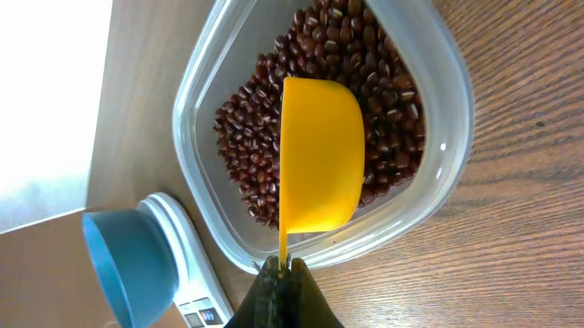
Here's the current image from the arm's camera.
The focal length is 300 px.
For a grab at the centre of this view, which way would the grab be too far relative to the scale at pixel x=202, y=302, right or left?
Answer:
right
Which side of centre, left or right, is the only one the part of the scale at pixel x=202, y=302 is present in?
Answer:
left
